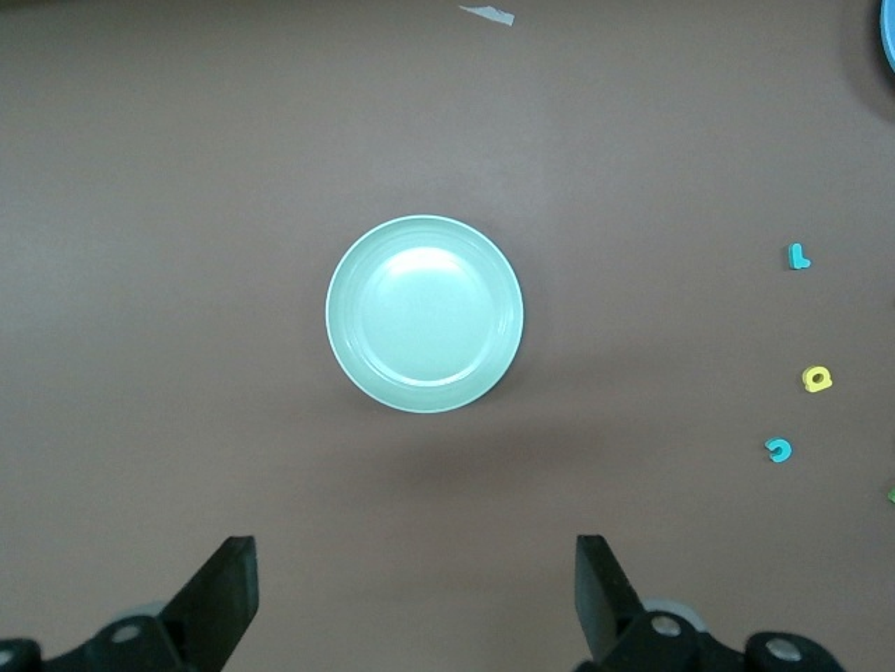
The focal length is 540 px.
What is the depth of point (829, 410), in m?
0.562
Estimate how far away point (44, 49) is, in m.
0.540
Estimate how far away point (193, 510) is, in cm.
60.0
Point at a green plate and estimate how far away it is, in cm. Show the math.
Location: (424, 300)
Edges: (326, 314), (522, 314)
Apparent span = 522 - 326 = 196 px
Physical span ≈ 19.5 cm
Distance = focal length × physical span / apparent span = 540 × 19.5 / 196 = 53.7 cm
